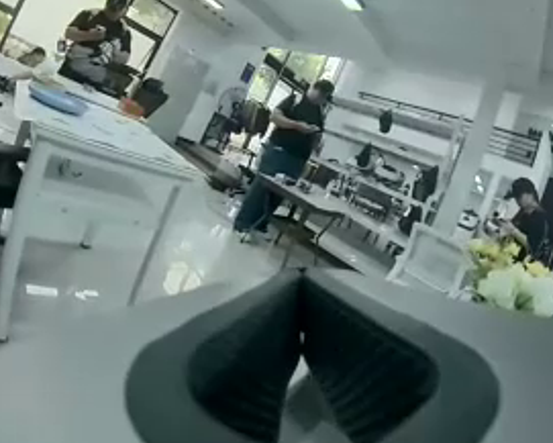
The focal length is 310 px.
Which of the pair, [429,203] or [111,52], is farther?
[429,203]

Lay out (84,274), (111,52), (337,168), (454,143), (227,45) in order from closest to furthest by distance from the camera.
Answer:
(84,274) < (111,52) < (454,143) < (337,168) < (227,45)

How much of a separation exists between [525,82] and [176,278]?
3770mm

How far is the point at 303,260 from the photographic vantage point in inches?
125.27

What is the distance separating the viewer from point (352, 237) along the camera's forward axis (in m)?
3.866

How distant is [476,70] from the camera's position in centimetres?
287.9

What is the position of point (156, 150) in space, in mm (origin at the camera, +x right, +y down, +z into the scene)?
(-467, -255, 1127)

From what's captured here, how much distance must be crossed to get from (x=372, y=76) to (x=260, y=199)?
148.78 inches

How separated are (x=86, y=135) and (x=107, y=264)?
1.050 metres

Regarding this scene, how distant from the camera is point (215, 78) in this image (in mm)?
4856

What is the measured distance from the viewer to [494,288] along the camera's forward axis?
0.471m

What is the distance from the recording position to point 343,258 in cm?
313.6

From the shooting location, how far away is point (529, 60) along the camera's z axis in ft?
7.083

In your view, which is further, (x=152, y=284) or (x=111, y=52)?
(x=111, y=52)

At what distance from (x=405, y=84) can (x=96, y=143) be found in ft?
17.363

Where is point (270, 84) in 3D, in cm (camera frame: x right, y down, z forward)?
(-12.5, -231.8, 489.0)

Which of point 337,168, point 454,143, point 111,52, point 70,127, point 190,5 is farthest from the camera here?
point 190,5

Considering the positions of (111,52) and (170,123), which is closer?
(111,52)

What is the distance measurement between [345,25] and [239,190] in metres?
2.794

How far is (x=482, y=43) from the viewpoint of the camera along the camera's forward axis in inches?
98.66

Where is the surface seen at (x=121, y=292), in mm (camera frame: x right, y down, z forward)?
(-773, 393, 1545)

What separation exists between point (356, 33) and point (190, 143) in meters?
3.346

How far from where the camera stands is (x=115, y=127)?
3.676 feet
